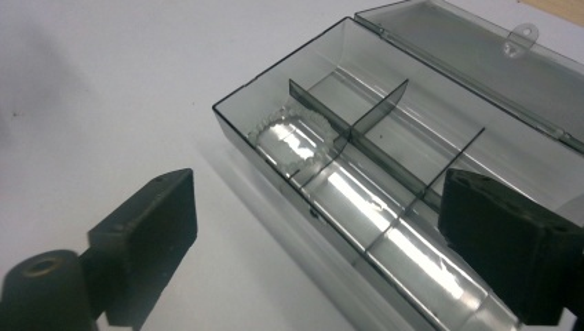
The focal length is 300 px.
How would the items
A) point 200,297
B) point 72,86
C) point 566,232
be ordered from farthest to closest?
point 72,86 → point 200,297 → point 566,232

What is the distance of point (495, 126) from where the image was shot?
0.620 ft

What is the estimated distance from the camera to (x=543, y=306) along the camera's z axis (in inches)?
2.56

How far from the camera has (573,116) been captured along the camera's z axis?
215 mm

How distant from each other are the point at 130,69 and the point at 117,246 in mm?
259

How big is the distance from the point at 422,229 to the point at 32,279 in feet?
0.585

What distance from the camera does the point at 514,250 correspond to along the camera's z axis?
0.069 metres

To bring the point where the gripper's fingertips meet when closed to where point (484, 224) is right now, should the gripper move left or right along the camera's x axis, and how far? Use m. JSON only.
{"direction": "right", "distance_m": 0.042}

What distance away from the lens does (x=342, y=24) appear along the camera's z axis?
21.7 centimetres

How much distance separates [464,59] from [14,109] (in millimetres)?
385

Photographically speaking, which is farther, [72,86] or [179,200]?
[72,86]

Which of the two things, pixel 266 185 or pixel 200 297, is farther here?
pixel 266 185

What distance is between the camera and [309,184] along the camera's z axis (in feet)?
0.657

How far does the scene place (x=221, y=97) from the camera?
24.6 cm

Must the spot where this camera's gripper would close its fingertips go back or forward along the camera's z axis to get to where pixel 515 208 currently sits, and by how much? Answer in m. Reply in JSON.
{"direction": "back", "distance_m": 0.042}

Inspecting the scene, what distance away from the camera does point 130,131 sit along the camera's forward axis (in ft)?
0.769

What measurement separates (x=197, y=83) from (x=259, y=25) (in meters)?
0.088

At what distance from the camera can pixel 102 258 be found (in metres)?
0.061

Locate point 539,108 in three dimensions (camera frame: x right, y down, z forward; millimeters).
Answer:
(184, -42, 221)

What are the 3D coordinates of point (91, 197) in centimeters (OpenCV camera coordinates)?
(-14.0, 2.3, 20.8)

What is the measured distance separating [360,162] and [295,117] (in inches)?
2.32

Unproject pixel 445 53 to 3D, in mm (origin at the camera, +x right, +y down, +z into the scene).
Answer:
(132, -96, 254)

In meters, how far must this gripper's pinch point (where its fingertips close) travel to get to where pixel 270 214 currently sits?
0.087

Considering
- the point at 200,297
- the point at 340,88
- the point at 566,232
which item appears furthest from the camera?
the point at 340,88

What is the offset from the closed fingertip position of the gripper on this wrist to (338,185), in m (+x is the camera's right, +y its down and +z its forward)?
(0.022, 0.007, 0.086)

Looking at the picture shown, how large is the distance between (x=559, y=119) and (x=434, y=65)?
0.108 metres

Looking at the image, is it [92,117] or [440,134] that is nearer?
[440,134]
